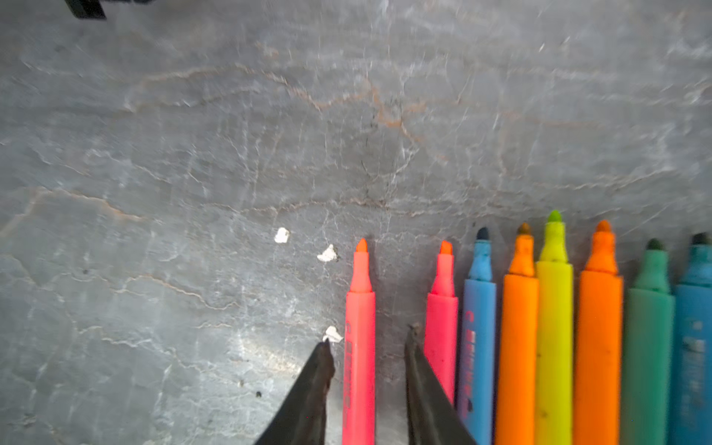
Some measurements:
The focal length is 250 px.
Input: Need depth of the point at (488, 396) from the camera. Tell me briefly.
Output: Estimated at 11.6 cm.
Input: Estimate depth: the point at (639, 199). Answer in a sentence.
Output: Its depth is about 13.7 cm.
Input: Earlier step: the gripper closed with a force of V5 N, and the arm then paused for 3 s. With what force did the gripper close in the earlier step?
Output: V5 N
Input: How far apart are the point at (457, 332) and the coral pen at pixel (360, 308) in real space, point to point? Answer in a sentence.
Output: My estimate is 5.3 cm.
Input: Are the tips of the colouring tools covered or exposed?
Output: The tips are exposed.
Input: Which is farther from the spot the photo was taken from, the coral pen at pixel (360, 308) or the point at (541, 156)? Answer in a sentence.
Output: My answer is the point at (541, 156).
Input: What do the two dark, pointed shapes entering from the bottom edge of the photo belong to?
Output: Gripper
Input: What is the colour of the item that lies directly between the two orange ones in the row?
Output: Yellow
